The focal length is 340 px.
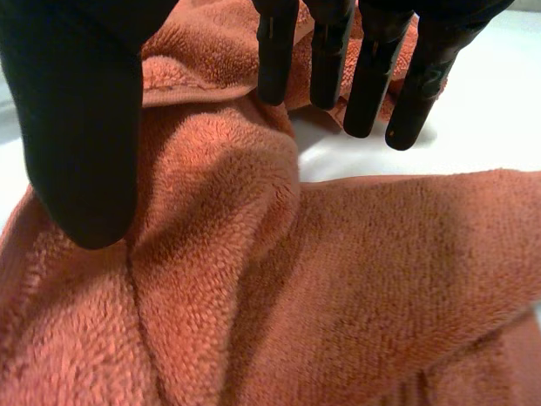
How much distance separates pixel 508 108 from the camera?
0.311m

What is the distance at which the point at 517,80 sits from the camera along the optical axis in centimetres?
34.9

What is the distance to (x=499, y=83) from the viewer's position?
1.140 feet

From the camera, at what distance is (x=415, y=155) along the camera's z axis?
27.1 cm

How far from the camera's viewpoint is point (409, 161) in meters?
0.267

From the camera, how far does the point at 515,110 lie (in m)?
0.307

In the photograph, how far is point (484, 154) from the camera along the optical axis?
26.6cm

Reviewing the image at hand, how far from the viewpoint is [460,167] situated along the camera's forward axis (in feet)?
0.849
